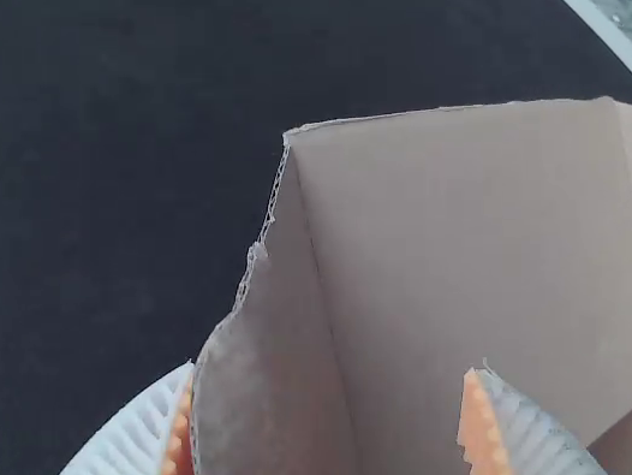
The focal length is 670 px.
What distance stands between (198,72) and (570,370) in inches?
12.05

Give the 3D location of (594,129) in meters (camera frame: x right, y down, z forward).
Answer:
(0.109, -0.044, 0.237)

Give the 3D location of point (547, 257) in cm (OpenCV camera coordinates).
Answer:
(7.8, 0.6, 21.4)

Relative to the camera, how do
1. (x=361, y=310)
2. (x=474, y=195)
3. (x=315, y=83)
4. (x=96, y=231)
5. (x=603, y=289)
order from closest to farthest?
(x=361, y=310) → (x=474, y=195) → (x=603, y=289) → (x=96, y=231) → (x=315, y=83)

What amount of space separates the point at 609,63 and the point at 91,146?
0.585m

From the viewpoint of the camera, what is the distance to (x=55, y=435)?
0.249m

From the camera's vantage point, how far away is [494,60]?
56.2 centimetres

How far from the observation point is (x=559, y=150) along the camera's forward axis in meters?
0.224

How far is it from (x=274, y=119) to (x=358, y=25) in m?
0.158

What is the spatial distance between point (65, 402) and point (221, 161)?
0.171 meters

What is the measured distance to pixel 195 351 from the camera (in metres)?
0.297

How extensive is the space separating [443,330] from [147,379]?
0.149 m

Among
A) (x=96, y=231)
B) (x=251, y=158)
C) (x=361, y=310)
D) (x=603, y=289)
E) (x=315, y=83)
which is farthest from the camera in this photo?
(x=315, y=83)

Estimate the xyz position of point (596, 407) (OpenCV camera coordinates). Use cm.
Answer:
(10.6, 6.4, 22.6)

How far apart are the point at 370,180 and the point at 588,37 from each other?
63.8cm

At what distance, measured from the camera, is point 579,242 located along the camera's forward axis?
0.225 meters

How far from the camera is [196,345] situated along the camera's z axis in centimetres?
30.0

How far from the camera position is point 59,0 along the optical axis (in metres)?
0.430

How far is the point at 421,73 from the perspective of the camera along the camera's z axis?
503mm

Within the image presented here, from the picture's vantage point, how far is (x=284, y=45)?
46.9 cm

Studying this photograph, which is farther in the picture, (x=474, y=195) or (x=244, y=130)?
(x=244, y=130)

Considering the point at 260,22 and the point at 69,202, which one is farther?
the point at 260,22

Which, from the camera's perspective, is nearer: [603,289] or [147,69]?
[603,289]
